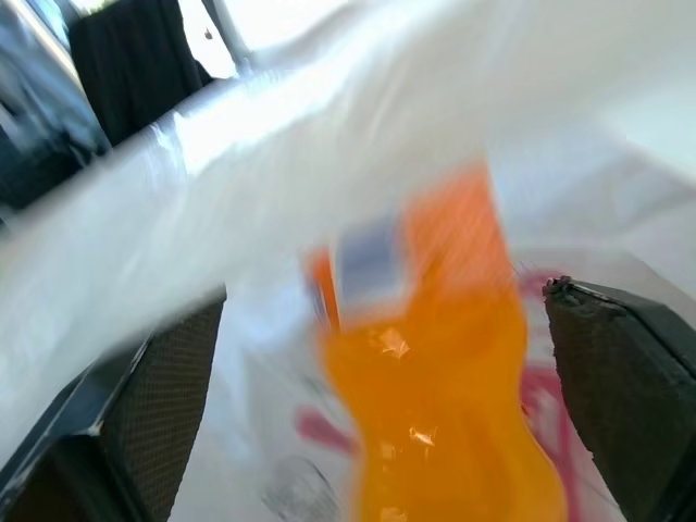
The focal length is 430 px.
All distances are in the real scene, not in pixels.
From pixel (609, 321) to pixel (678, 323) it is 1 centimeter.
From pixel (134, 479) to pixel (656, 352) it is 8 centimeters.
From the viewpoint of this photo, pixel (134, 479) is 6 centimeters away.
The camera is separated from pixel (678, 323) by 7 centimeters.
